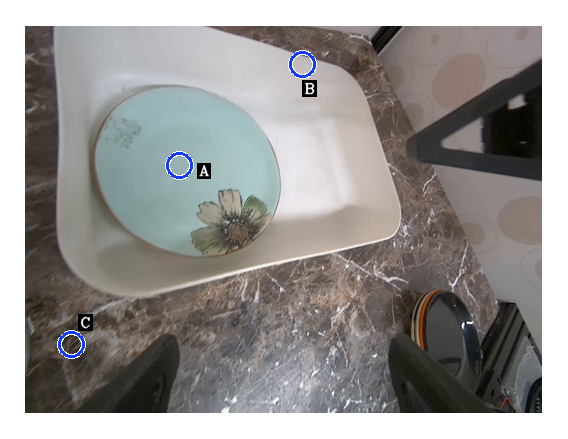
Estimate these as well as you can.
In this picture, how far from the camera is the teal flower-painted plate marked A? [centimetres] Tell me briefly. 26.4 centimeters, roughly.
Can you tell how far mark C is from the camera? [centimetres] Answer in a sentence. The camera is 19.0 centimeters from mark C.
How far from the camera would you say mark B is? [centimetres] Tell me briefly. 32.1 centimeters from the camera.
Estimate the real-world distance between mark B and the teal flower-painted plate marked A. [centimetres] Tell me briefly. Around 21.7 centimeters, point to point.
